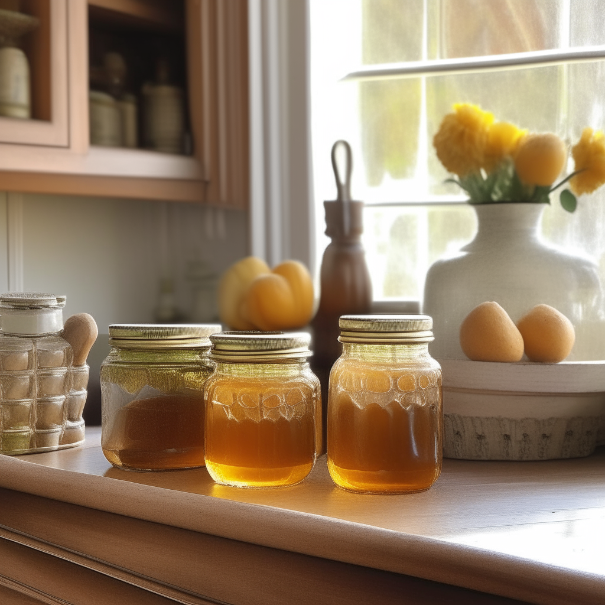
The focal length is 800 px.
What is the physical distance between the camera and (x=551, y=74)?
1.29 metres

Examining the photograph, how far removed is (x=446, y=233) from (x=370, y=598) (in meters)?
0.91

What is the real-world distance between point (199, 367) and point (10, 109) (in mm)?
689

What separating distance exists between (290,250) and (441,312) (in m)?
0.71

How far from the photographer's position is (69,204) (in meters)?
1.68

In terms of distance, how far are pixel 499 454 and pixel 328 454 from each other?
24cm

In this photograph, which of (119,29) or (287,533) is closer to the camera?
(287,533)

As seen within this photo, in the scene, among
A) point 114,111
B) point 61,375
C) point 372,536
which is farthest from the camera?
point 114,111

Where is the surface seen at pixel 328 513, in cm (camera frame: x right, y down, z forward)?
(2, 18, 67)

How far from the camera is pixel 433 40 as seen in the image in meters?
1.42

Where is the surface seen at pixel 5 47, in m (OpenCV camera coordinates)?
(-0.49, -0.42, 1.33)

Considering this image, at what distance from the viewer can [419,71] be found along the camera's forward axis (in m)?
1.43

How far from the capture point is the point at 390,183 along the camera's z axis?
1493 millimetres

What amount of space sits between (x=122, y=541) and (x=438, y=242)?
856mm

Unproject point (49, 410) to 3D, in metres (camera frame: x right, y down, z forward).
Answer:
(-0.31, 0.13, 0.97)

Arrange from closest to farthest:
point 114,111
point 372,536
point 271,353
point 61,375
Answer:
point 372,536 → point 271,353 → point 61,375 → point 114,111

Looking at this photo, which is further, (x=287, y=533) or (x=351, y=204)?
(x=351, y=204)

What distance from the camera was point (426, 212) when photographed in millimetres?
1443

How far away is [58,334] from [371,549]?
1.87ft

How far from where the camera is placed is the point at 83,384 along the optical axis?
3.34 feet

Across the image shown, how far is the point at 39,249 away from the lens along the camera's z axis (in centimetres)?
163

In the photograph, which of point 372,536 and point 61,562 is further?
point 61,562

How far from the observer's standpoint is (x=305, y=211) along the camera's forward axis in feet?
5.35
